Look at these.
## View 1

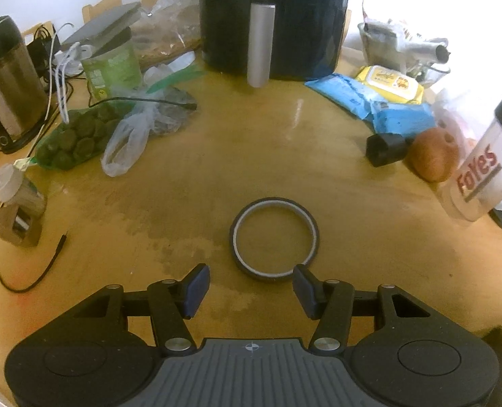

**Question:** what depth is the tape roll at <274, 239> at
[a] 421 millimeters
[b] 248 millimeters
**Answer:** b

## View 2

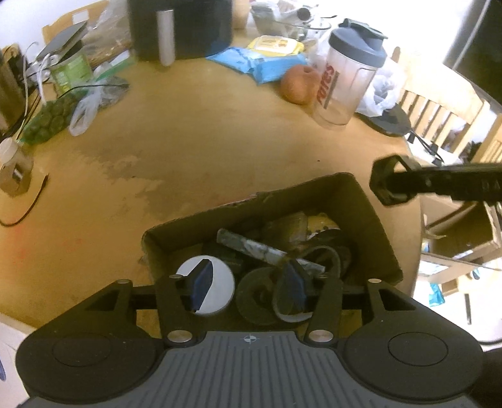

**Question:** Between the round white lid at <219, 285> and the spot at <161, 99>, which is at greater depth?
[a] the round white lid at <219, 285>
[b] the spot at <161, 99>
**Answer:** b

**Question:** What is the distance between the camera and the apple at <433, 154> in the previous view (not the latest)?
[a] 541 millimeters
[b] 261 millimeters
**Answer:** b

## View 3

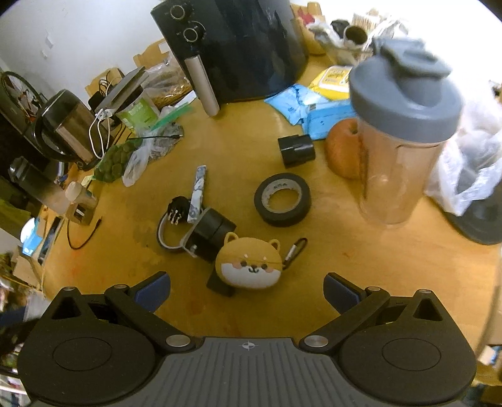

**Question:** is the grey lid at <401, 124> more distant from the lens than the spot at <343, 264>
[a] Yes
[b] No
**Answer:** b

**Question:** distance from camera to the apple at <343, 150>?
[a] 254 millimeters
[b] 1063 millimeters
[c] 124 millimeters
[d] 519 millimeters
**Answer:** a

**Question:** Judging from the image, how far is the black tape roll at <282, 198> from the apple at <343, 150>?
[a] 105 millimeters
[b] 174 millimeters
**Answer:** a

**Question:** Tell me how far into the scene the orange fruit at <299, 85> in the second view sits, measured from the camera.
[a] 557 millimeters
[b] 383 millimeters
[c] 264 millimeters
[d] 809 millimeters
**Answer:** b

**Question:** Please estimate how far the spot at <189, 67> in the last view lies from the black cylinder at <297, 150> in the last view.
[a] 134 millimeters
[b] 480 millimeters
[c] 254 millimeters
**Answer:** c

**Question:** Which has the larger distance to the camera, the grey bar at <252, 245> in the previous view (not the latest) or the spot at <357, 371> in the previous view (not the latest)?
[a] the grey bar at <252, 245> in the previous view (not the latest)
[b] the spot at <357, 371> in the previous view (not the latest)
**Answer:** a

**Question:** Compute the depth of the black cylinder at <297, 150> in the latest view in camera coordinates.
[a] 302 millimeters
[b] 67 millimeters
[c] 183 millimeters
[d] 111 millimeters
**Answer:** a

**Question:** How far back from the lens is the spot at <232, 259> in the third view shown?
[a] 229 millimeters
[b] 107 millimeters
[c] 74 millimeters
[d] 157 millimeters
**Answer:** a

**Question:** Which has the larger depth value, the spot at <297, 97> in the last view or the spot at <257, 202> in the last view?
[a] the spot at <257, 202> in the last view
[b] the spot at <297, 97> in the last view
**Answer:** b

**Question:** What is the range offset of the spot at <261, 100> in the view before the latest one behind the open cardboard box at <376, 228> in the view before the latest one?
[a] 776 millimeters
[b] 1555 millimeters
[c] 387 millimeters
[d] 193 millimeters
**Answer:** d

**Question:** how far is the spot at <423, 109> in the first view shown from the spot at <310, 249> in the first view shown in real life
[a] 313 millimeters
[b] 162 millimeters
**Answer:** a

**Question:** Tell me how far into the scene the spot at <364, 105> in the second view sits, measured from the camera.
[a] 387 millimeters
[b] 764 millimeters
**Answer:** a

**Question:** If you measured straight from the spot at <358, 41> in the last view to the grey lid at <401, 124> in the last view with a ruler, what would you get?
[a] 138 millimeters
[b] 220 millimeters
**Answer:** b

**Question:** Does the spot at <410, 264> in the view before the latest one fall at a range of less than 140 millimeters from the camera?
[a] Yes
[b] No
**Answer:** b

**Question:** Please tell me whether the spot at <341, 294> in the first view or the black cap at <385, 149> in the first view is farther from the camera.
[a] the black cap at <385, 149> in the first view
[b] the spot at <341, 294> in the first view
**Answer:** a

